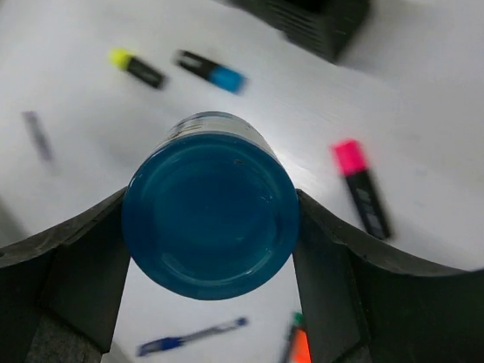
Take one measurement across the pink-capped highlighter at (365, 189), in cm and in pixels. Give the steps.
Actual size ≈ 2.3 cm
Edges: (351, 195), (374, 186)
Size in the image = √((374 − 351)² + (195 − 186)²) = 25 px
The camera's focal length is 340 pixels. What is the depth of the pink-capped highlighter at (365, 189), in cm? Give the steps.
Depth = focal length × actual size ÷ size in the image = 340 × 2.3 ÷ 25 = 31.3 cm
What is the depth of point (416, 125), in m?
0.339
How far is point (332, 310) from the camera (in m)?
0.084
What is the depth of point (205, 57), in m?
0.462
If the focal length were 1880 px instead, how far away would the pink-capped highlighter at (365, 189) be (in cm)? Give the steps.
Depth = focal length × actual size ÷ size in the image = 1880 × 2.3 ÷ 25 = 173.0 cm
